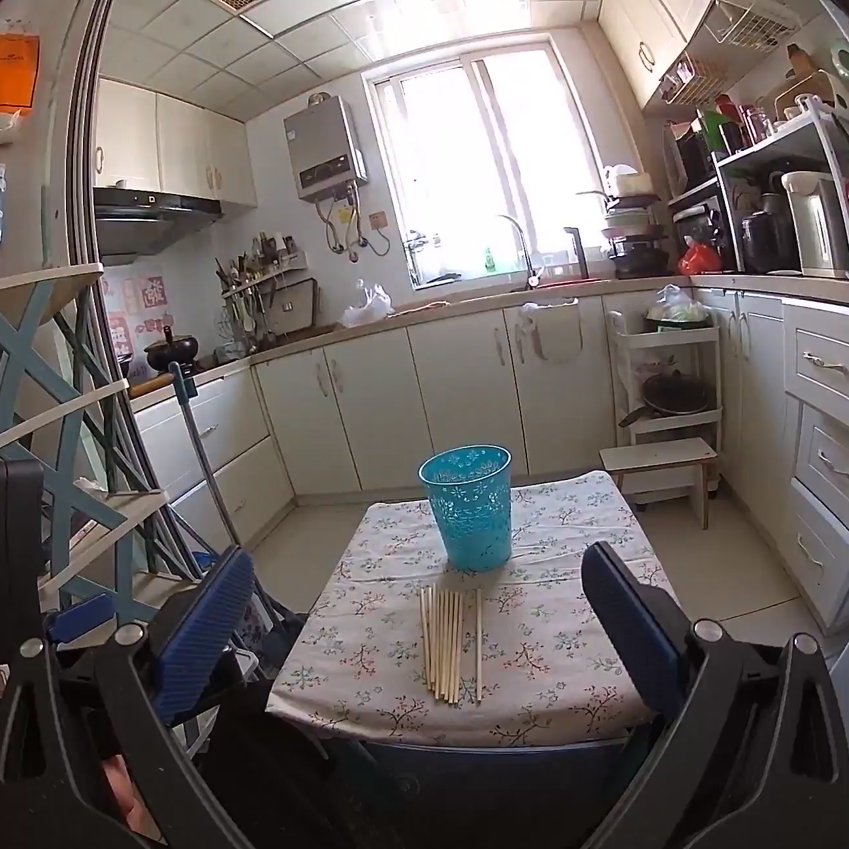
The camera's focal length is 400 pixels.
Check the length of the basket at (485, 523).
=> 196 mm
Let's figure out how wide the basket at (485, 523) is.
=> 113 mm
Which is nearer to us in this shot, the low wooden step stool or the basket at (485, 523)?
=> The basket
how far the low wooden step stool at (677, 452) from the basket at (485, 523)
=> 900 mm
